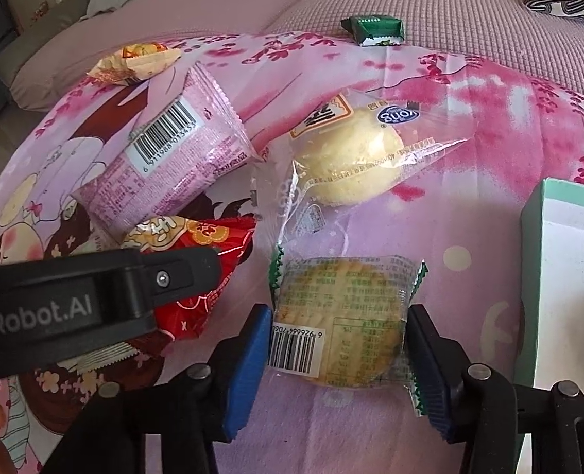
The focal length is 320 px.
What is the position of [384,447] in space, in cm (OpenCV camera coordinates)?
(3.4, 8.5, 10.2)

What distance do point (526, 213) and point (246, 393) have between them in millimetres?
145

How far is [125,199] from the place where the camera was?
140 millimetres

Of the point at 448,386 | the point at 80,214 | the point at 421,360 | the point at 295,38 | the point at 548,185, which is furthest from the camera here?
the point at 295,38

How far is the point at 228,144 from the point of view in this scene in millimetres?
156

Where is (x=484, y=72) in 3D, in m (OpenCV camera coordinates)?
(0.150, -0.132, 0.193)

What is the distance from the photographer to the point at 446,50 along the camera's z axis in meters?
0.24

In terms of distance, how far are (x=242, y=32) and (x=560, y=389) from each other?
48.5 cm

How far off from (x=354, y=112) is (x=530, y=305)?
0.11m

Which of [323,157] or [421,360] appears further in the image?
[323,157]

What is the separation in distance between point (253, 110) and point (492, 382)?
0.22 metres

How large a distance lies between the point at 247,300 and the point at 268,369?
3.4cm

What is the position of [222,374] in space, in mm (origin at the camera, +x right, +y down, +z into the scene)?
(-20, 38, 80)

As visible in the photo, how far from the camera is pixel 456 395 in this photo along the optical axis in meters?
0.07

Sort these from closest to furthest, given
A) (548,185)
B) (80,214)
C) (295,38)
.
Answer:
(548,185), (80,214), (295,38)

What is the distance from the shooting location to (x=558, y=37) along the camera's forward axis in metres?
0.20

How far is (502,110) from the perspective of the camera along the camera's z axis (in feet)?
0.56

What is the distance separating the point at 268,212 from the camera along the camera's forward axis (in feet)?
0.50

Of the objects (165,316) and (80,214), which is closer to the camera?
(165,316)

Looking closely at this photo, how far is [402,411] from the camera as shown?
108mm

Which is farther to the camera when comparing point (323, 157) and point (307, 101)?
point (307, 101)

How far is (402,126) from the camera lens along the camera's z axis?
12.3cm

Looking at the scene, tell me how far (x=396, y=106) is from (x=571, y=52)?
0.947ft
